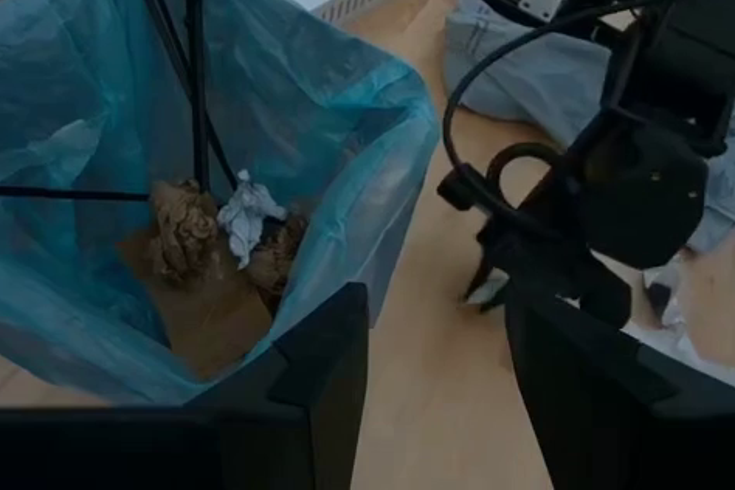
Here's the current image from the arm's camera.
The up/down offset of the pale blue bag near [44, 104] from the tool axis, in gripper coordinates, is 23 mm up.
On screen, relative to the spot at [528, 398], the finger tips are higher.
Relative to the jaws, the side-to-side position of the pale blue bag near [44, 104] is 186 mm to the left.
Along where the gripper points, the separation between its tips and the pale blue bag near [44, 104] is 153 mm.
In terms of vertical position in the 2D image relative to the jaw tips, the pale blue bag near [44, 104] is further up.
